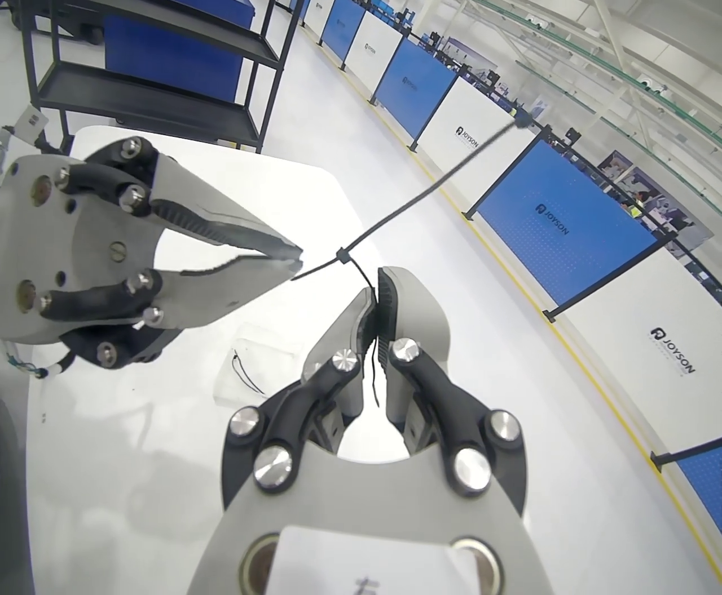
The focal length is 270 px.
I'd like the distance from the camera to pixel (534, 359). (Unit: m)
2.121 m.
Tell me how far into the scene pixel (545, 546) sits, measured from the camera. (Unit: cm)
115.9 cm.
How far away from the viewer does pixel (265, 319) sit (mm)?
437 mm.
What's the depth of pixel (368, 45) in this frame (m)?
4.142 m.
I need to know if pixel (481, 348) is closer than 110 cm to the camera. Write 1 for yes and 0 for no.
0
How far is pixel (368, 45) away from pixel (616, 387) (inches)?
218.4 in.
